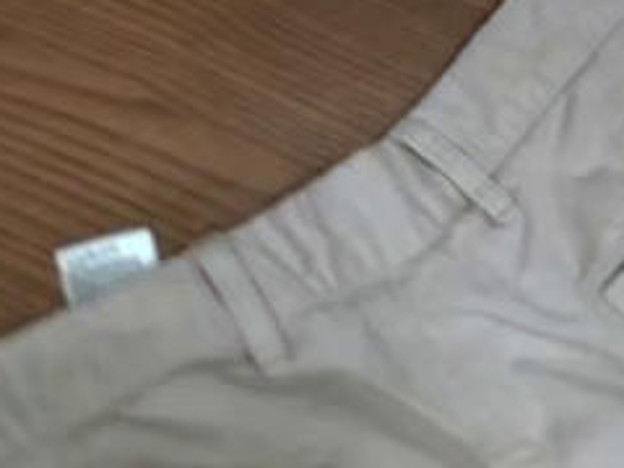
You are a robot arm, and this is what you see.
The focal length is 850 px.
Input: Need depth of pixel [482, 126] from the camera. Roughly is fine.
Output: 34 cm
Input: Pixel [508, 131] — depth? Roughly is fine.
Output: 34 cm
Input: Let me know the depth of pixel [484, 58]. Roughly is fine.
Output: 34 cm
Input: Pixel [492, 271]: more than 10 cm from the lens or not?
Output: yes
